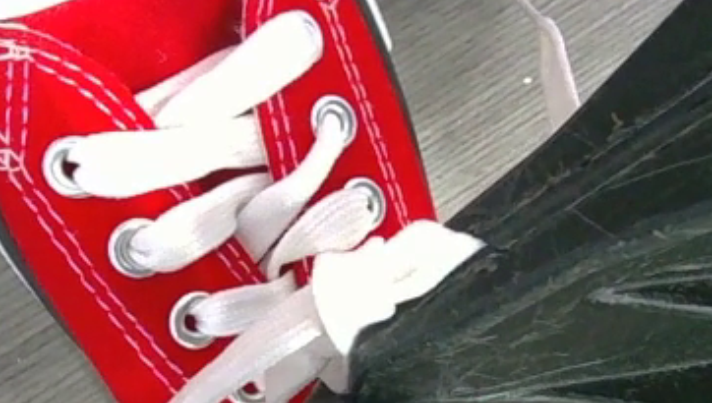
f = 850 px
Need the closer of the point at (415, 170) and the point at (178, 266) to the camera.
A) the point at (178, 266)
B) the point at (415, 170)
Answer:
A) the point at (178, 266)
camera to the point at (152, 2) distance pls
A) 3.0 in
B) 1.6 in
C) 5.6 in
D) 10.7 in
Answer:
C) 5.6 in
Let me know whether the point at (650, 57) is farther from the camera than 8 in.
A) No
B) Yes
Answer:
A) No
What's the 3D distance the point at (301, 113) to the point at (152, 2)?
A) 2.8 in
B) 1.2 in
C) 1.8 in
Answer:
B) 1.2 in
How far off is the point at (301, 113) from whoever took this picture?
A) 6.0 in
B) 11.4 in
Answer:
A) 6.0 in
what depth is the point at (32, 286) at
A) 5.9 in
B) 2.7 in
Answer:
A) 5.9 in
